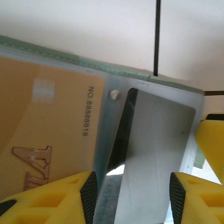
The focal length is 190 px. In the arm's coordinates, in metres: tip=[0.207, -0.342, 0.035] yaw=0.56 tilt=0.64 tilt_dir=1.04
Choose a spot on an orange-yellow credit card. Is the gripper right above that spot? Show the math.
Orange-yellow credit card: at (38, 131)
Going straight down, the gripper lands at: (116, 166)
Gap right in the image: about -0.040 m
Gap up in the image: about 0.028 m
Image right, in the arm's axes = (cos(yaw), sin(yaw)) = (cos(0.56), sin(0.56)) = (0.847, 0.531)
Image up, in the arm's axes = (-sin(yaw), cos(yaw)) = (-0.531, 0.847)
Move = gap right * image right + gap up * image up = -0.040 * (0.847, 0.531) + 0.028 * (-0.531, 0.847) = (-0.049, 0.002) m
New position = tip + move = (0.207, -0.342) + (-0.049, 0.002) = (0.158, -0.340) m
Length of the move = sqrt((-0.049)^2 + 0.002^2) = 0.049 m
Lined up (within 0.02 m)? 0.049 >= 0.02, so no
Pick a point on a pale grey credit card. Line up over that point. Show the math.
Pale grey credit card: at (155, 140)
Going straight down, the gripper lands at: (116, 166)
Gap right in the image: about 0.027 m
Gap up in the image: about 0.011 m
Image right, in the arm's axes = (cos(yaw), sin(yaw)) = (cos(0.56), sin(0.56)) = (0.847, 0.531)
Image up, in the arm's axes = (-sin(yaw), cos(yaw)) = (-0.531, 0.847)
Move = gap right * image right + gap up * image up = 0.027 * (0.847, 0.531) + 0.011 * (-0.531, 0.847) = (0.017, 0.024) m
New position = tip + move = (0.207, -0.342) + (0.017, 0.024) = (0.224, -0.318) m
Length of the move = sqrt(0.017^2 + 0.024^2) = 0.029 m
Lined up already (within 0.02 m)? 0.029 >= 0.02, so no
